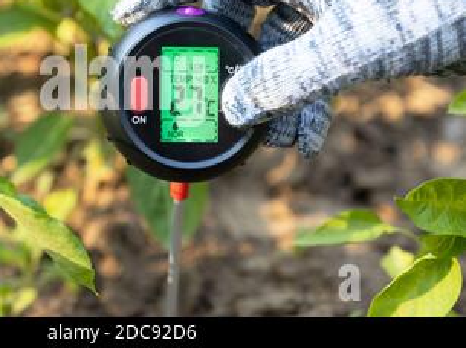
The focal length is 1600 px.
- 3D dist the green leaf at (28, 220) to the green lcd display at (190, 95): 9.5 centimetres
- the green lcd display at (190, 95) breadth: 2.4 centimetres
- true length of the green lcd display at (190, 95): 4.0 centimetres
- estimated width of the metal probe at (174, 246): 0.5 centimetres
